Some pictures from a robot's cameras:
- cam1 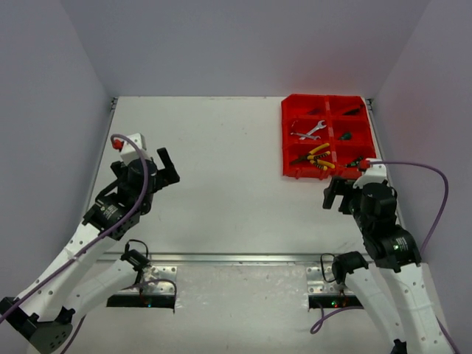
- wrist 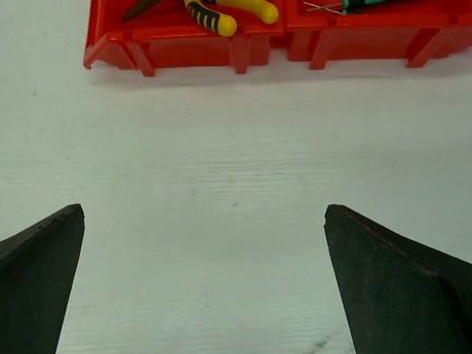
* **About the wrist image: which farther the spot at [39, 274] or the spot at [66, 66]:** spot at [66, 66]
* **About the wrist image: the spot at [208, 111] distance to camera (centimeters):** 37.3
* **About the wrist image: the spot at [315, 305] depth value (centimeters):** 34.1
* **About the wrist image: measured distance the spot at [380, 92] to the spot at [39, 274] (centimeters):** 33.7
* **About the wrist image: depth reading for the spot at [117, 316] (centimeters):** 34.5
